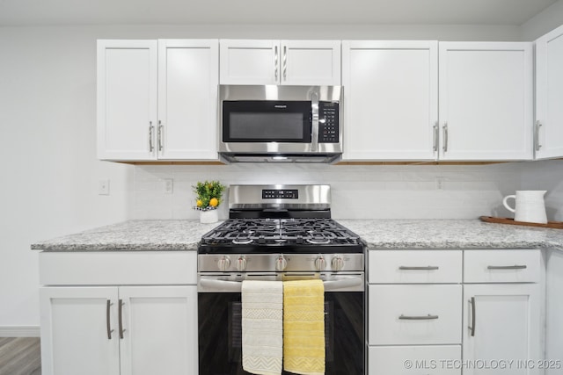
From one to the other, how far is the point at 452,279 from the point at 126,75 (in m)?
2.23

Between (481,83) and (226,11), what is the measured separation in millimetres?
1821

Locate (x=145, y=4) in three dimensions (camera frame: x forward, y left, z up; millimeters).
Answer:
(1858, 951, 1280)

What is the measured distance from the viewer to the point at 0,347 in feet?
6.47

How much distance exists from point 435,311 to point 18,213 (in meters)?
2.97

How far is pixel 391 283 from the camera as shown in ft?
4.37

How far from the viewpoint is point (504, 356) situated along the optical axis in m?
1.34

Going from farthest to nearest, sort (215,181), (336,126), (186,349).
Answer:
1. (215,181)
2. (336,126)
3. (186,349)

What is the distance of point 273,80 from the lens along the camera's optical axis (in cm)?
171

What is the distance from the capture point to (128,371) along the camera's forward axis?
1331mm

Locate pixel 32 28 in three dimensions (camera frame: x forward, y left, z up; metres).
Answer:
(2.08, 1.95, 1.25)

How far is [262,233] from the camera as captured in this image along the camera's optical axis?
154cm

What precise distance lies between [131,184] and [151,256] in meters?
1.01

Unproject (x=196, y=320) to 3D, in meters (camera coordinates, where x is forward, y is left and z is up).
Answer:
(1.33, 0.42, -0.66)

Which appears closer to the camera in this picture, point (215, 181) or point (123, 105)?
point (123, 105)

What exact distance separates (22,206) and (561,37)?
3.85m

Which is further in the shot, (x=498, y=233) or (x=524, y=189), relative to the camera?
(x=524, y=189)

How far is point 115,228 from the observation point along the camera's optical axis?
171cm

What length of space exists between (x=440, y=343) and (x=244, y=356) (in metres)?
0.98

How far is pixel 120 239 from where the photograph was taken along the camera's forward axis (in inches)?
54.7

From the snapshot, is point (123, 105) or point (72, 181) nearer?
point (123, 105)

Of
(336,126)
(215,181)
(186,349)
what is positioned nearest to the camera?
(186,349)

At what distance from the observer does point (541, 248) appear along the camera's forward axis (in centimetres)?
135
